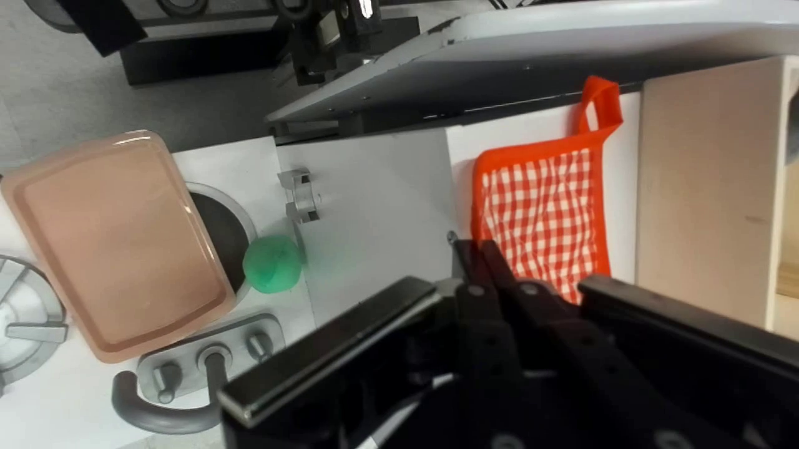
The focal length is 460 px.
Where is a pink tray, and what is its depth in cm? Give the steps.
Position in the image: (118, 243)
Edge pixels: (73, 147), (170, 343)
Apparent size = √((170 - 73)² + (343 - 147)²) = 219 px
Physical size ≈ 22.2 cm
Depth = focal length · physical size / apparent size = 460 · 22.2 / 219 = 46.6 cm
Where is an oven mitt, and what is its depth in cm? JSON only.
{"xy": [542, 212], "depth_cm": 20.1}
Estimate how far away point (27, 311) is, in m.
0.45
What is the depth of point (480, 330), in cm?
9.9
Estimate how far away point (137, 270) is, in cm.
48.3
